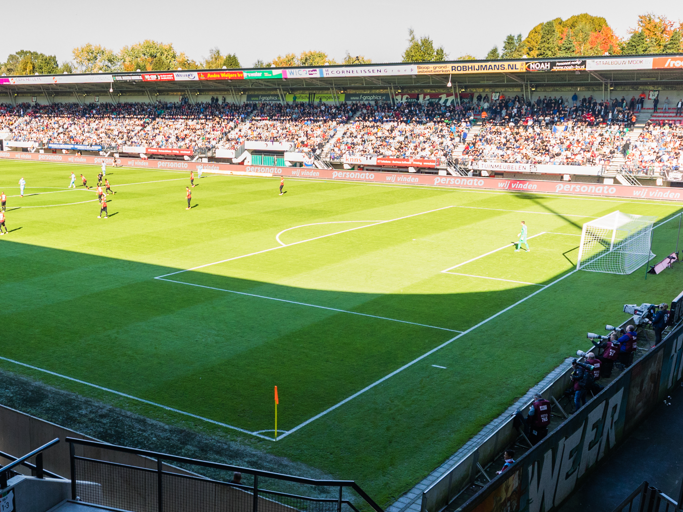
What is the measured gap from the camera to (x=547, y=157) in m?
65.3

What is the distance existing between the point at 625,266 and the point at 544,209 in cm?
1589

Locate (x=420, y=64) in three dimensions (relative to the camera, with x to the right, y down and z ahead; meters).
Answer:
(5.43, -14.23, 69.18)

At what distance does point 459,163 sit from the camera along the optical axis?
213 feet

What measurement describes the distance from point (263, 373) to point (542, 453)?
796 centimetres

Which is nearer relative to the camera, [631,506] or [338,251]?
[631,506]

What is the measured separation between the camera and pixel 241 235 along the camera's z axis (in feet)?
125

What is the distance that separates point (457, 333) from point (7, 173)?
47.0 metres

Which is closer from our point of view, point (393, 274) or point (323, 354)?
point (323, 354)

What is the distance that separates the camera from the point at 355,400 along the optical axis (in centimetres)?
1942

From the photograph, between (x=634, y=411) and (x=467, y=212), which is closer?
(x=634, y=411)

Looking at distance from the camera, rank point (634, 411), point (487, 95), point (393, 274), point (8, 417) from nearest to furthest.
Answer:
point (8, 417)
point (634, 411)
point (393, 274)
point (487, 95)

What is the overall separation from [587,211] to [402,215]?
32.6 feet

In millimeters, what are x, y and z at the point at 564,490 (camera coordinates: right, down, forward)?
(3796, 4162, 15735)

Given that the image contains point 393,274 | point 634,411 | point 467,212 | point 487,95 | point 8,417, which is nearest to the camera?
point 8,417

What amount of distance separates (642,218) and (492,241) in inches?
339

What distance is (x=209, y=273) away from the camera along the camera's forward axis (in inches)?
1196

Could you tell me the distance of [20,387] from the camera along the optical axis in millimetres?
18595

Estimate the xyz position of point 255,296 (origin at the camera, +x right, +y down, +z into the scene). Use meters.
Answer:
(-2.84, 1.34, 27.65)

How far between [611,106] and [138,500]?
6440 centimetres

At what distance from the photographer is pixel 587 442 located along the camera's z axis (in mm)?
16471

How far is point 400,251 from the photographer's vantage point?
3620 cm

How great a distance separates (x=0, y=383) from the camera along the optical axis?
18.7 m
